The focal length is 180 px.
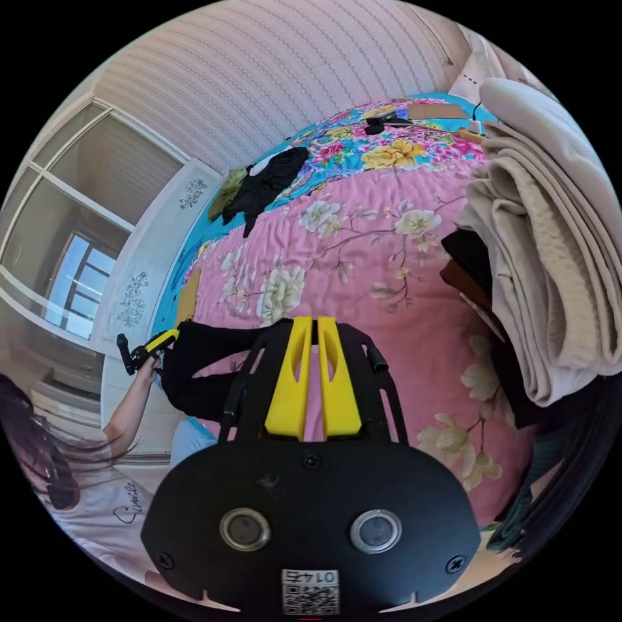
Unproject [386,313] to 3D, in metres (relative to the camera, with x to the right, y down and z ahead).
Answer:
(0.136, 0.004, 0.313)

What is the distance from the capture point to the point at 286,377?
0.248ft

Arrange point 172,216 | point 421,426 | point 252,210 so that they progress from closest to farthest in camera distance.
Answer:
point 421,426 < point 252,210 < point 172,216

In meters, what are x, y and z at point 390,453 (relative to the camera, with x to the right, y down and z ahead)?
(0.024, 0.043, 0.042)

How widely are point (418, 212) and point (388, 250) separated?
0.12m

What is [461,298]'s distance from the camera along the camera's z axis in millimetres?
249

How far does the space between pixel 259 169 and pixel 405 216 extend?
3.753ft

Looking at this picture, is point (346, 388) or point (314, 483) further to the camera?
point (346, 388)

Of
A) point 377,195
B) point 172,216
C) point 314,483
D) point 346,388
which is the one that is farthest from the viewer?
point 172,216

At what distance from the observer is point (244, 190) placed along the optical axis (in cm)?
95.1

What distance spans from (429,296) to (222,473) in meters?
0.35

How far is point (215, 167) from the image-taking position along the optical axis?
1488 millimetres

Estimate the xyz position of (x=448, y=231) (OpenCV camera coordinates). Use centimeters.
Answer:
(27.6, -16.3, 28.8)

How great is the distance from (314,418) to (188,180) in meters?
2.19

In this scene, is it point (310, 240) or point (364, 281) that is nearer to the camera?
point (364, 281)

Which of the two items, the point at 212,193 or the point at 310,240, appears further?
the point at 212,193

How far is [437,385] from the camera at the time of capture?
22.6cm

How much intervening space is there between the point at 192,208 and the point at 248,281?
1519 millimetres

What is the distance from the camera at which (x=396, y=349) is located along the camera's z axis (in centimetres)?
28.1

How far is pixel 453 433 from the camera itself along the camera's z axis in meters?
0.18

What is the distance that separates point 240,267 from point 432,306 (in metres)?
0.63

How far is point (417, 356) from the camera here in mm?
258

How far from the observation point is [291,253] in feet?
1.68
